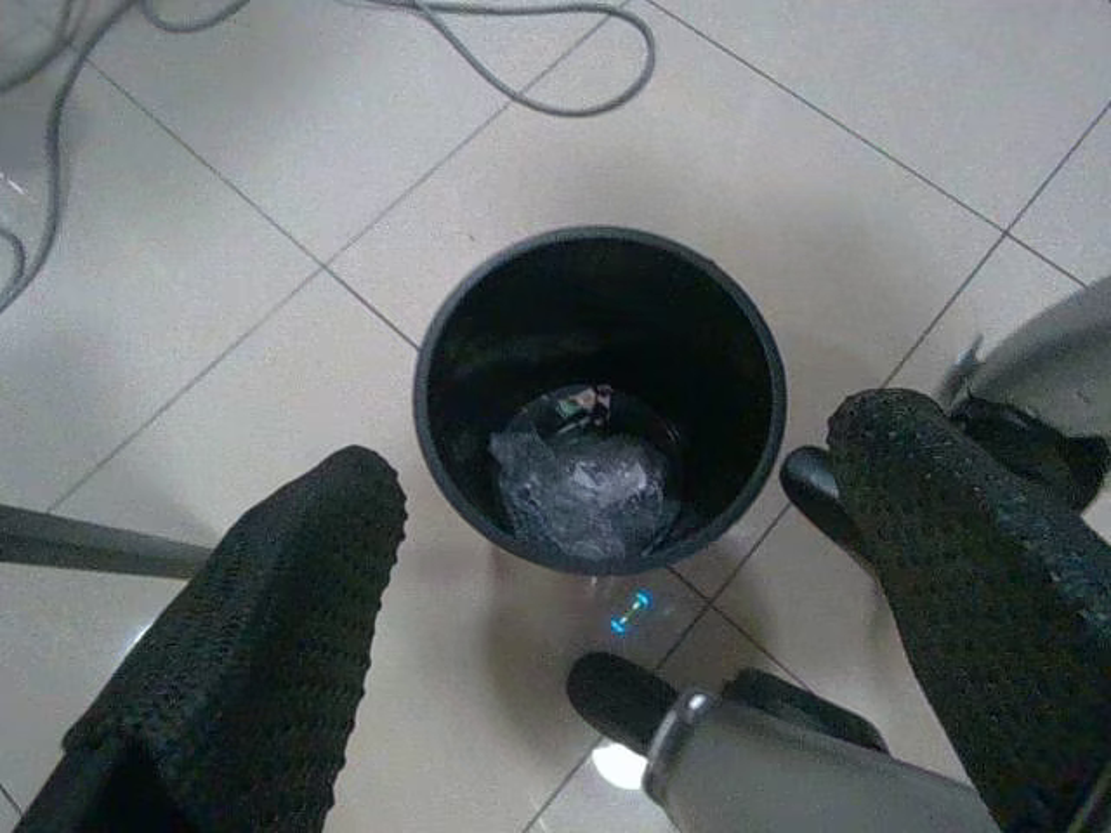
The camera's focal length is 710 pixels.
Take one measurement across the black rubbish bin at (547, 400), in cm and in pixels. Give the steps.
Physical span ≈ 24.3 cm
Opposite edges: (415, 400), (785, 400)
Span in the image = 785 - 415 = 370 px
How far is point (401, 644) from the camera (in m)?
0.644
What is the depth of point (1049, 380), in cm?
35.7
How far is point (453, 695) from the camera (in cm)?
63.0
